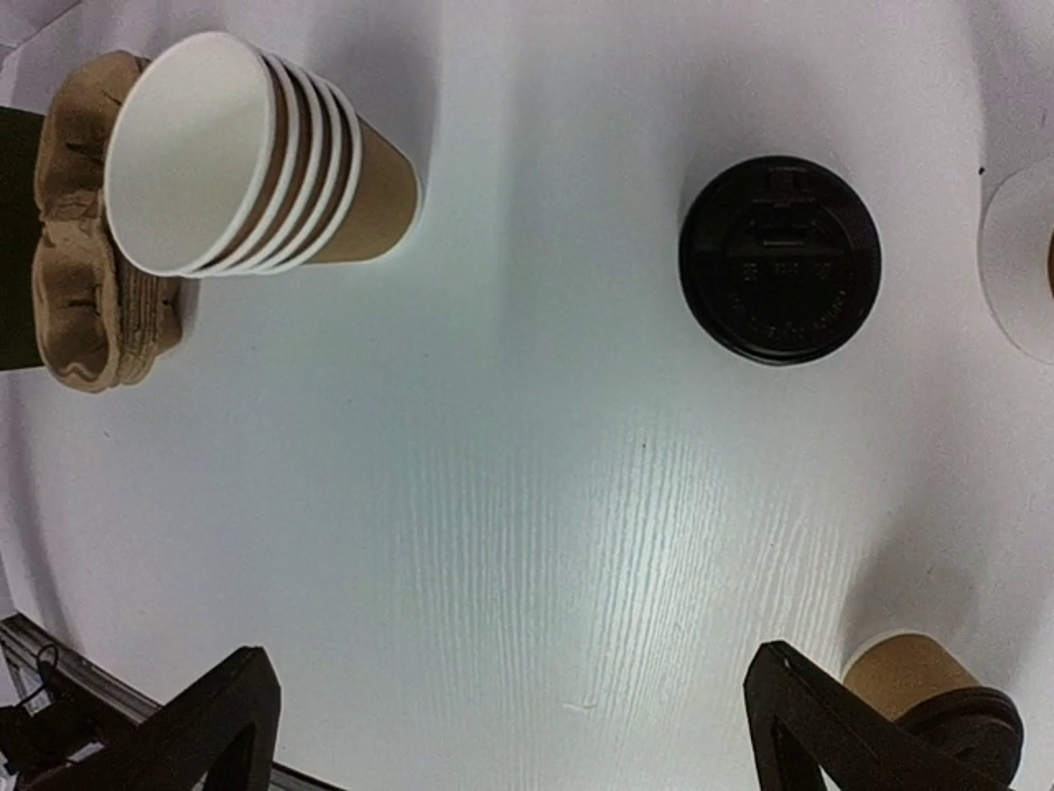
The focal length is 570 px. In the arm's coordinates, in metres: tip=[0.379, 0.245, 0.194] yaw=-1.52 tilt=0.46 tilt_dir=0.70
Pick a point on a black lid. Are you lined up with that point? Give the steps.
Black lid: pixel (781, 256)
Spot straight below the gripper: (622, 462)
Offset right in the image: about 0.071 m
Offset up in the image: about 0.096 m
Image right, in the arm's axes = (cos(yaw), sin(yaw)) = (cos(-1.52), sin(-1.52)) = (0.051, -0.999)
Image up, in the arm's axes = (-sin(yaw), cos(yaw)) = (0.999, 0.051)
Move = offset right * image right + offset up * image up = 0.071 * (0.051, -0.999) + 0.096 * (0.999, 0.051) = (0.100, -0.066) m
New position = tip + move = (0.379, 0.245) + (0.100, -0.066) = (0.479, 0.179) m
Length of the move = sqrt(0.100^2 + (-0.066)^2) = 0.120 m
Lined up (within 0.02 m)? 0.120 >= 0.02, so no
